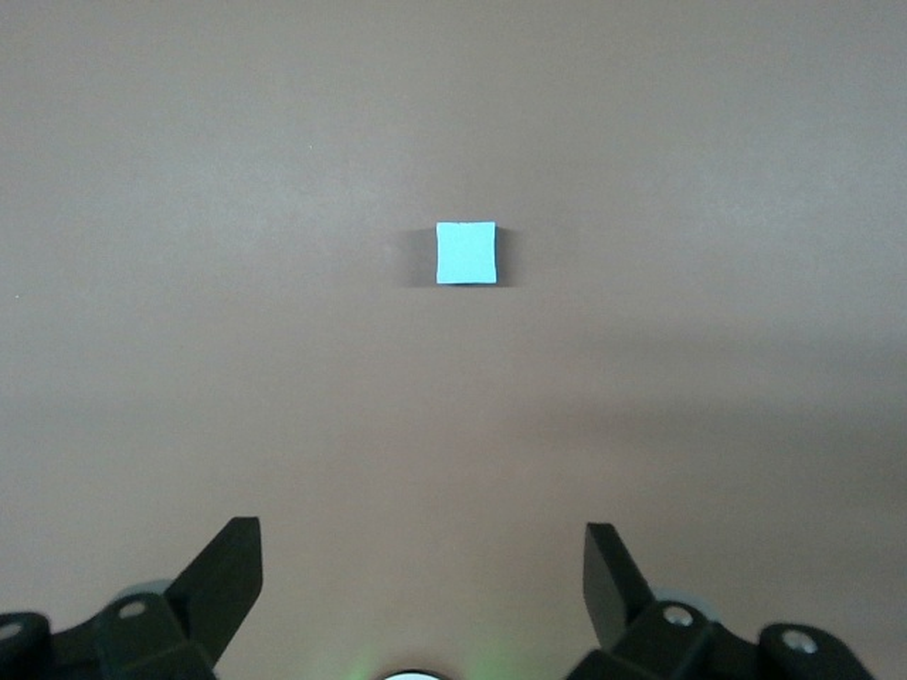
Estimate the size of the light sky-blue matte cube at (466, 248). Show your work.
True span ≈ 5.9 cm
Endpoints: (466, 223), (466, 282)
Apparent span = 282 - 223 = 59 px
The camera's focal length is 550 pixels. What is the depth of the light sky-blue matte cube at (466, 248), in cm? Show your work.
Depth = focal length · true span / apparent span = 550 · 5.9 / 59 = 55.0 cm
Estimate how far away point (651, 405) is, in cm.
62.4
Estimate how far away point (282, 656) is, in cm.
68.5
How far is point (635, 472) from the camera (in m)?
0.64
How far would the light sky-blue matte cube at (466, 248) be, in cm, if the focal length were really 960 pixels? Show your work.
Depth = focal length · true span / apparent span = 960 · 5.9 / 59 = 96.0 cm
